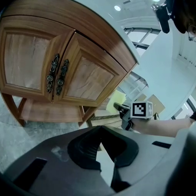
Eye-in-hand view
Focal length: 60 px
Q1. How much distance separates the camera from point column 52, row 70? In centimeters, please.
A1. 13.9 cm.

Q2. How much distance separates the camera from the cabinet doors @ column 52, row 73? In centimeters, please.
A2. 14.3 cm.

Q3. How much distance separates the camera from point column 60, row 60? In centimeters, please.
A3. 13.1 cm.

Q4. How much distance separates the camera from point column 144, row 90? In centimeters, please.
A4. 172.2 cm.

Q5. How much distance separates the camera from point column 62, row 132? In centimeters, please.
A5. 45.3 cm.

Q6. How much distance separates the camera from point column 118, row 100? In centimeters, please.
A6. 31.7 cm.

